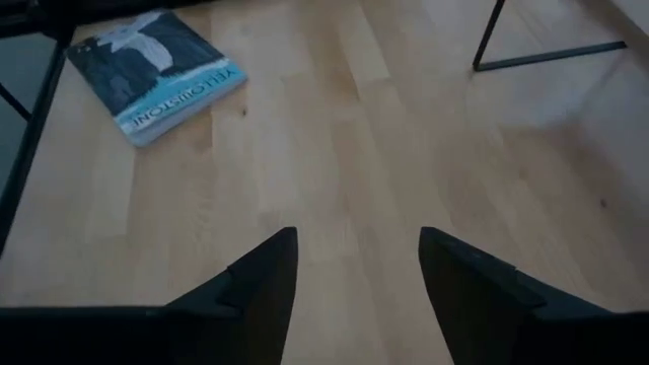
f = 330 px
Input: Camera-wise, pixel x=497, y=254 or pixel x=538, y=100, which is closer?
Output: pixel x=497, y=254
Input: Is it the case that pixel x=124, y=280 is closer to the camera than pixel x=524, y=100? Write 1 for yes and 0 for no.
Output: 1
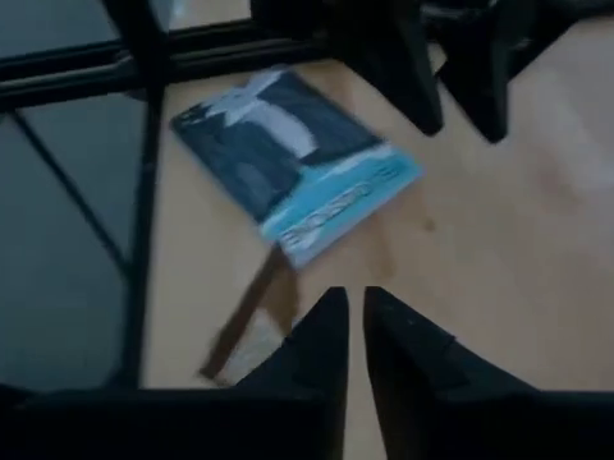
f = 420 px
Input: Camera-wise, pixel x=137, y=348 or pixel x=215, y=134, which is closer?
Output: pixel x=137, y=348
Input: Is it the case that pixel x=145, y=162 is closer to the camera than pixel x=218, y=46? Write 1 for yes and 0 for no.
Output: 1
